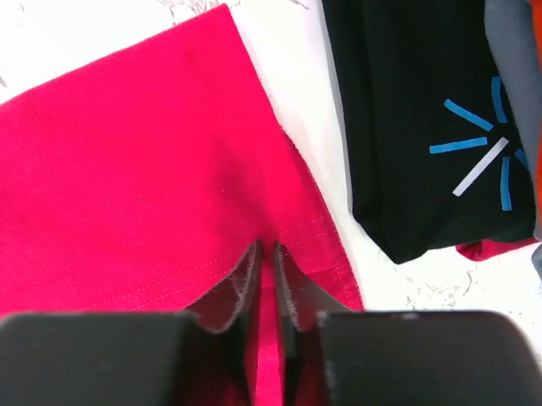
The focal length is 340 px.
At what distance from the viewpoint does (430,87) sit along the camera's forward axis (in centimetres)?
13.2

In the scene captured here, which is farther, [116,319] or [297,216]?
[297,216]

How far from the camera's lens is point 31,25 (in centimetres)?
13.2

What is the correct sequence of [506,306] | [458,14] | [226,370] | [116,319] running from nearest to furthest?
[116,319]
[226,370]
[458,14]
[506,306]

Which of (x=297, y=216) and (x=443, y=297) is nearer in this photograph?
(x=297, y=216)

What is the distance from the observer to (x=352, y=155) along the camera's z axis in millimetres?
154

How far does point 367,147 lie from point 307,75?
42 millimetres

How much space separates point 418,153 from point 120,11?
0.437 ft

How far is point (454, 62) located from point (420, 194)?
0.172ft

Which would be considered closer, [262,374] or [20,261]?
[20,261]

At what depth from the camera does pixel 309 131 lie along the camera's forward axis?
0.155 m

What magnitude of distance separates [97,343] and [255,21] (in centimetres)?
14.6

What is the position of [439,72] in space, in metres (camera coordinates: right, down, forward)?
(0.065, -0.051, 0.130)

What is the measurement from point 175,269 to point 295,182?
6.4 centimetres

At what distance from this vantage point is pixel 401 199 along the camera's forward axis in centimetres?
14.1

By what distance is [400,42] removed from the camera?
0.434 ft

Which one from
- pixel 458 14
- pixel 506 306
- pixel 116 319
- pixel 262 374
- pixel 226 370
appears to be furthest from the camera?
pixel 506 306

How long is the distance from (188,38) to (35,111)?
0.067m

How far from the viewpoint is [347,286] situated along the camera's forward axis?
16.0 cm

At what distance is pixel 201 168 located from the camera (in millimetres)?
143

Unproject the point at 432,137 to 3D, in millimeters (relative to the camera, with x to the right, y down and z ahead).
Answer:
(64, -26, 134)

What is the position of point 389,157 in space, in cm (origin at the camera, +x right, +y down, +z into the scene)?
(4.9, -1.9, 14.1)

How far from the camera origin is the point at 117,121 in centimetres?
13.8
